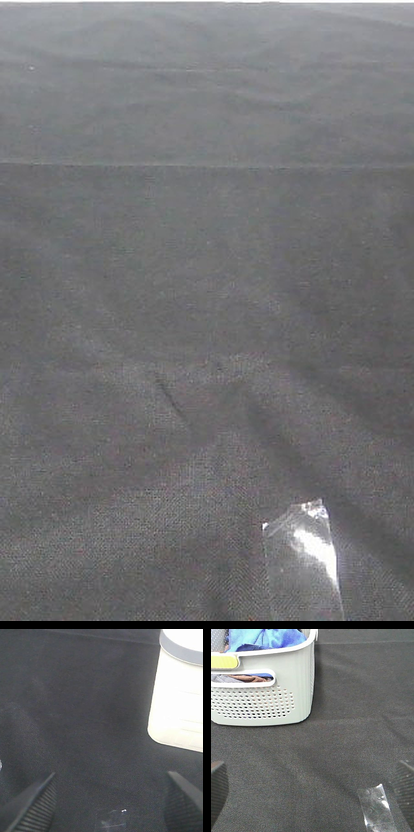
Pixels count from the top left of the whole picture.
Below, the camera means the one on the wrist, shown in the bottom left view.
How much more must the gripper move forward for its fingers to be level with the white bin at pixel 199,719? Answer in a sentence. The gripper's remaining advance to be level with the white bin at pixel 199,719 is 23.6 cm.
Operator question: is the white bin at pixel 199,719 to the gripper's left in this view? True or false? False.
